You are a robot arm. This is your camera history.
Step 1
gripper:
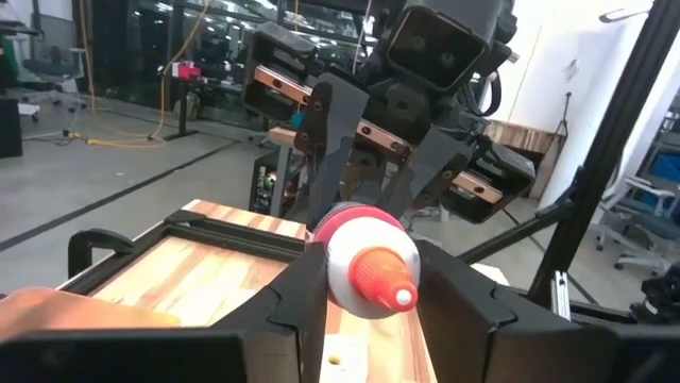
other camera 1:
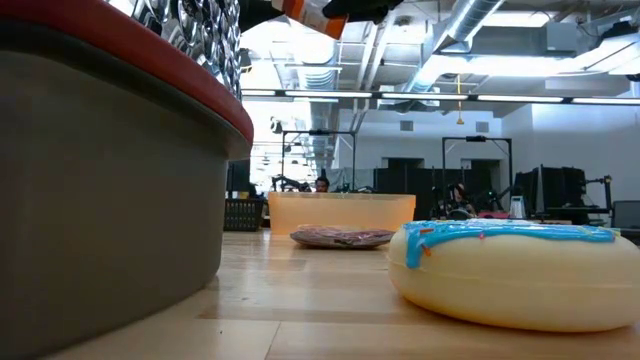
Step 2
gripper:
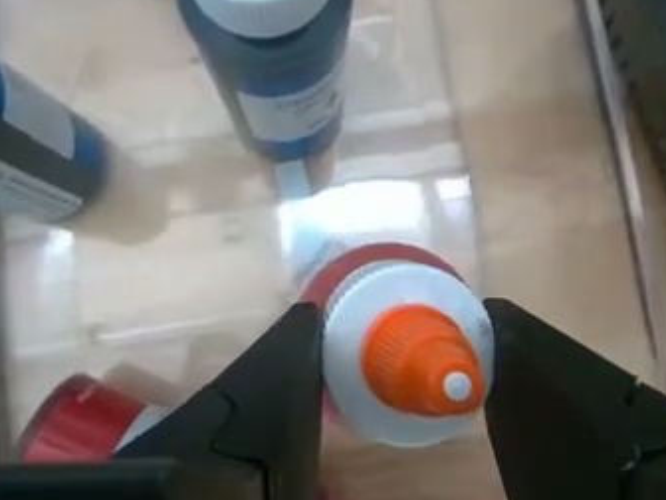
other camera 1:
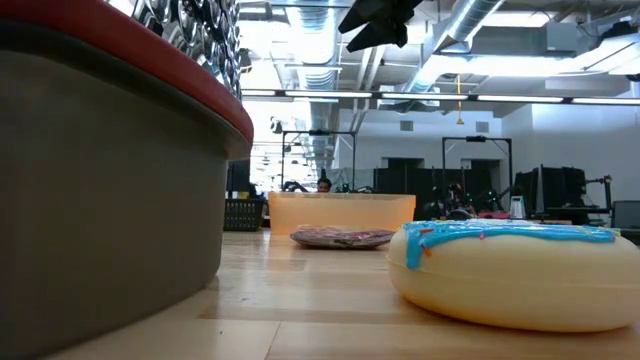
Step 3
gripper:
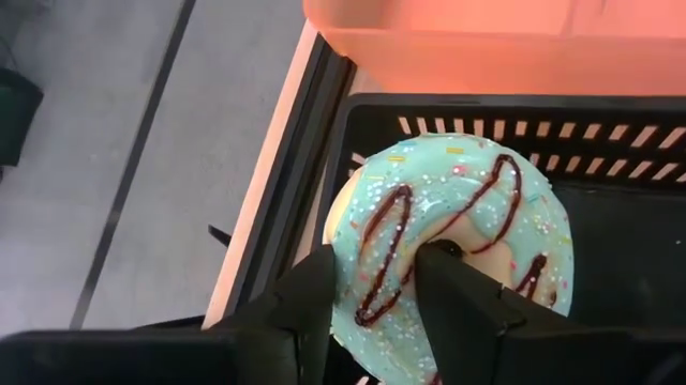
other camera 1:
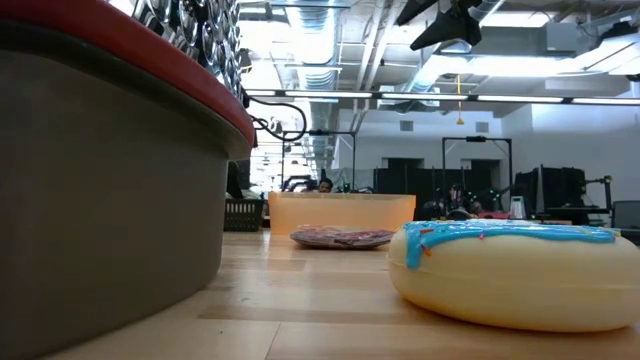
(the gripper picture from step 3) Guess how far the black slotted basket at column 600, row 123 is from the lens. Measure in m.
Looks like 0.11 m.
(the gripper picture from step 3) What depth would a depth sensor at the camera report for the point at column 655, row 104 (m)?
It's roughly 0.10 m from the lens.
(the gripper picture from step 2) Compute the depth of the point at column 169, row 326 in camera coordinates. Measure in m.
0.20 m, roughly.
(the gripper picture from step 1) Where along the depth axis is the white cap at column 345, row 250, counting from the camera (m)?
It's 0.10 m away.
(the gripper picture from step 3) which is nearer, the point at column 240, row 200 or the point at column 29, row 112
The closer one is the point at column 240, row 200.
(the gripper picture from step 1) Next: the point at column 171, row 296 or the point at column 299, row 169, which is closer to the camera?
The point at column 171, row 296 is closest.
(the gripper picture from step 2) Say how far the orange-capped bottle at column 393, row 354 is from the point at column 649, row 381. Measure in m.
They're about 0.14 m apart.
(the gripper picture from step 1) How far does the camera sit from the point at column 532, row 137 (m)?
It's roughly 4.42 m from the lens.
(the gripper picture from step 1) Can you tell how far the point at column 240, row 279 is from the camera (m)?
0.59 m from the camera.
